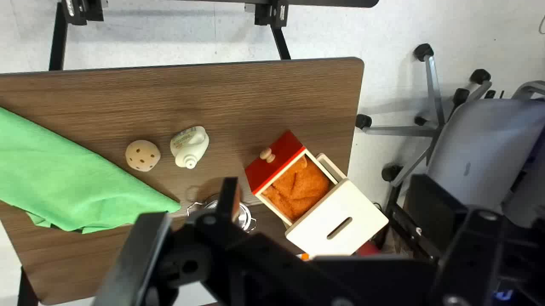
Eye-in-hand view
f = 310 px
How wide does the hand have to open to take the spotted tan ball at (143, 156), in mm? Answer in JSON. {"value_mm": 54}
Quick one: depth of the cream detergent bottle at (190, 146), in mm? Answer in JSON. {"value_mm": 477}
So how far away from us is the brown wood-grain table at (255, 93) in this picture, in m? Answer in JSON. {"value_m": 0.524}
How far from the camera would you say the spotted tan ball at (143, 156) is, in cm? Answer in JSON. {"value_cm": 48.7}
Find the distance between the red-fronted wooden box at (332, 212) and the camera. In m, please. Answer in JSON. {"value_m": 0.521}
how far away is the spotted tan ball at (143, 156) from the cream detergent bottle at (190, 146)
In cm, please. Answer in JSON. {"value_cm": 7.7}
